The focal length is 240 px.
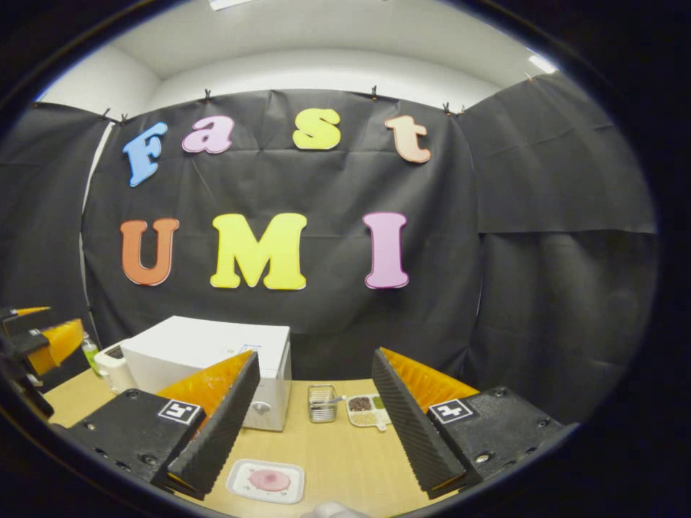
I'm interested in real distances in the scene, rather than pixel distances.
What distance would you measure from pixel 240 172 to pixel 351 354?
2.992 feet

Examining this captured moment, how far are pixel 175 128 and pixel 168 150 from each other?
0.487ft

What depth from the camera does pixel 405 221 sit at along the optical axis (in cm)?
83.6

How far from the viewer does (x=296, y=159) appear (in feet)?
2.63

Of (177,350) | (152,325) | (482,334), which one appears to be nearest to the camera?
(177,350)

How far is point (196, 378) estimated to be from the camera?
8.8 cm

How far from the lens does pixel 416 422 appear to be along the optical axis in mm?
68

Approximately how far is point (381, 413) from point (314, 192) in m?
0.87

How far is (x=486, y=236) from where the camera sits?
2.680ft

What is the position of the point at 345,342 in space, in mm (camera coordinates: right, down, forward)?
(7, 352, 811)

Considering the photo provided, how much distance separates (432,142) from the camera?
85.7 cm

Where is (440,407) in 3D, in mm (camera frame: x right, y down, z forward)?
(44, 69, 70)

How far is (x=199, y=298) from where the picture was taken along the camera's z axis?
720 mm

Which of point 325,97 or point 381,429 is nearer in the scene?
point 381,429

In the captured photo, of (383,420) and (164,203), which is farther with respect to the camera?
(164,203)

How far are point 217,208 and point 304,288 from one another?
48.4 cm

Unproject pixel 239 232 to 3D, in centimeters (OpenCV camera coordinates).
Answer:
(-39.0, -11.7, 78.1)

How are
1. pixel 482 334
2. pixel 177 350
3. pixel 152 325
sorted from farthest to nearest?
pixel 482 334 → pixel 152 325 → pixel 177 350

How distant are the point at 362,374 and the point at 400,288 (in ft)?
1.37

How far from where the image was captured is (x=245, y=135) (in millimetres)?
759

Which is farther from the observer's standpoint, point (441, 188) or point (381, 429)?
point (441, 188)

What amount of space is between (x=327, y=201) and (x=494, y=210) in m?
0.67

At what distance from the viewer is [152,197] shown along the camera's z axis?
0.64m
